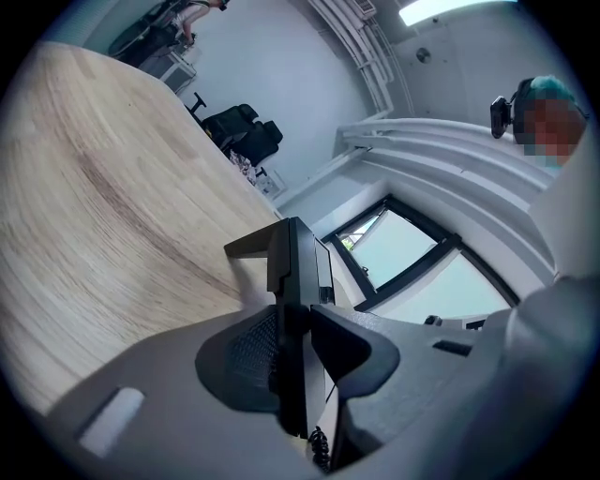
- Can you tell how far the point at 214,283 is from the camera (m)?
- 0.122 metres
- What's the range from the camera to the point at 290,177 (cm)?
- 228.2 centimetres
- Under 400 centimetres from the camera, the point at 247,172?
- Yes
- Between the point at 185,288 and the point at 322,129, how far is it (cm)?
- 260.0 centimetres
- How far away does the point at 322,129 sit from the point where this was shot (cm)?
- 193.7 centimetres
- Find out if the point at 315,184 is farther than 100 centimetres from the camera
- Yes
